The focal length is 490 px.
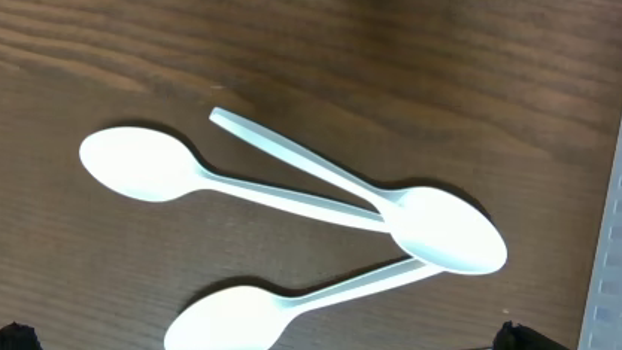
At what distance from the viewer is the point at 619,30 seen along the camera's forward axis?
27.9 centimetres

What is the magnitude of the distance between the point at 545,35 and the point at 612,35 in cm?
3.6

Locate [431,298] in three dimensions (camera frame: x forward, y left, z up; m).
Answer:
(0.259, -0.062, -0.065)

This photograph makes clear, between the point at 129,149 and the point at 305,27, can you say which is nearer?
the point at 129,149

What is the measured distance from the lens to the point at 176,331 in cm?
24.2

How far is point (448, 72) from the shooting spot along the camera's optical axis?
0.272 m

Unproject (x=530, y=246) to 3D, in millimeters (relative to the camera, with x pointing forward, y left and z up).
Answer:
(264, -114, -37)

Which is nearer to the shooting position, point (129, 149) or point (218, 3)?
point (129, 149)

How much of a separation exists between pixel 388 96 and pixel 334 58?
36mm

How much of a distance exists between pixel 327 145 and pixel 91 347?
6.60 inches

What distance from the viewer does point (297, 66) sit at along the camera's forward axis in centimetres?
26.9

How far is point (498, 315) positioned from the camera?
26.0cm

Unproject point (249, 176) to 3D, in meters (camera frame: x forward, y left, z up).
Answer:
(0.261, 0.034, -0.001)

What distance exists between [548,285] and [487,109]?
0.097 meters

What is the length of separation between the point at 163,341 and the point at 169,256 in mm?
45

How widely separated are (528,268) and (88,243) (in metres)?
0.235

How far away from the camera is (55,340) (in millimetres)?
247

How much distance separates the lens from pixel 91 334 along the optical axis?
249mm

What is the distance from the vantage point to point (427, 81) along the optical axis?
27.1 cm

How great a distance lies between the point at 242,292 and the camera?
247 millimetres
